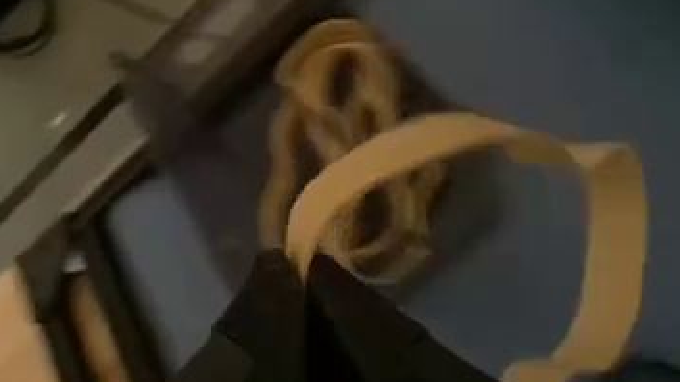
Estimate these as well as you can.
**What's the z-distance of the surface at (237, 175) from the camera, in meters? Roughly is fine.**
0.41 meters

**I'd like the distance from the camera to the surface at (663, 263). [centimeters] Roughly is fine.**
30 centimeters

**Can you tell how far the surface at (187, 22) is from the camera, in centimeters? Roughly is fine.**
38 centimeters

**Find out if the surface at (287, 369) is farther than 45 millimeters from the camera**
yes

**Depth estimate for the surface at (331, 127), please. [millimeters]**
362 millimeters

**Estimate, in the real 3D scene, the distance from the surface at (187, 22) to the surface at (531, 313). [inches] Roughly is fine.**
10 inches

